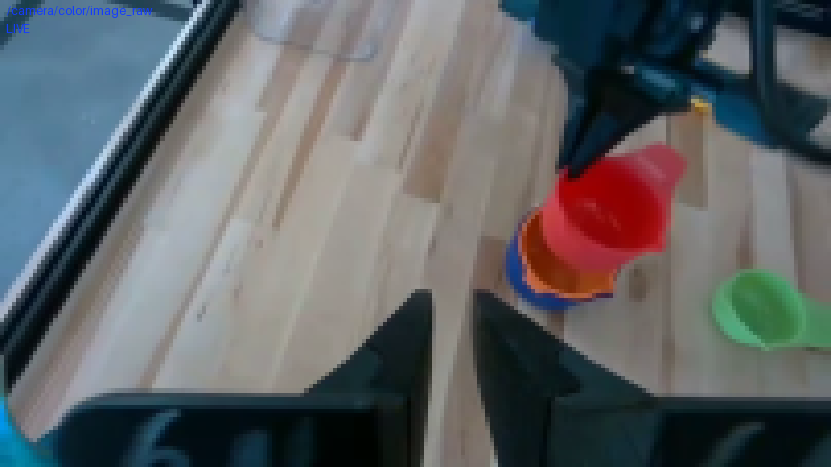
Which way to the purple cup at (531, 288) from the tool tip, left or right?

Right

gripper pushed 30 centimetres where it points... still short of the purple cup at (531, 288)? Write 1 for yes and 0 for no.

0

